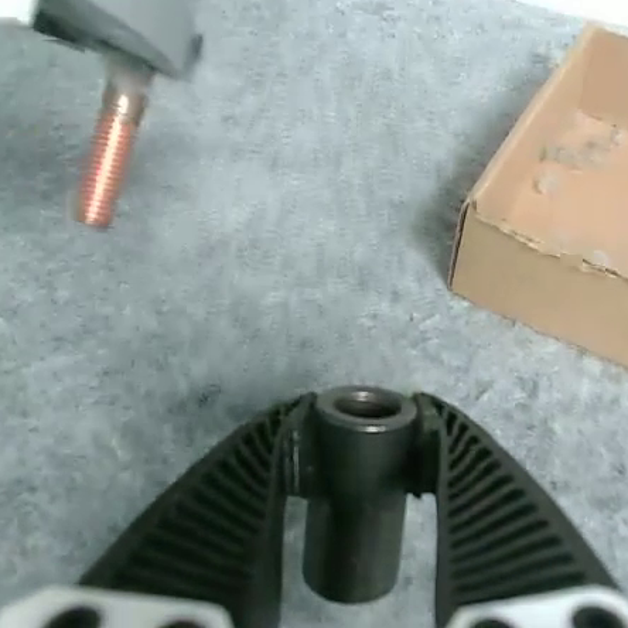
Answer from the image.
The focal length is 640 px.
Q: What distance is the copper-coloured hex-head bolt at (122, 108) from the camera at in inches? No need to be exact. Say it as you would aloud.
A: six inches
